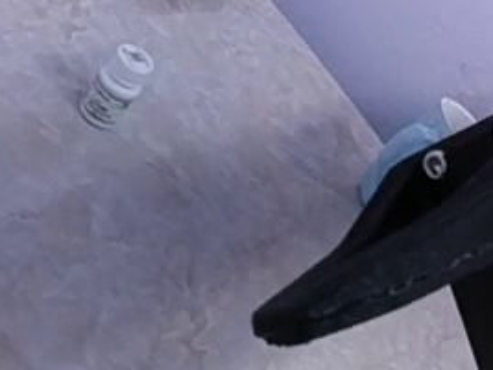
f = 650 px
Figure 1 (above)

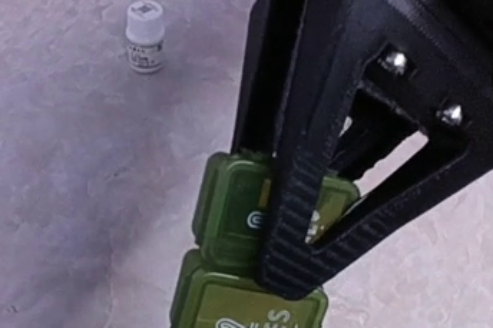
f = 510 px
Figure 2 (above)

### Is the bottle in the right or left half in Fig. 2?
left

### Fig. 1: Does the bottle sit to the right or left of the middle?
left

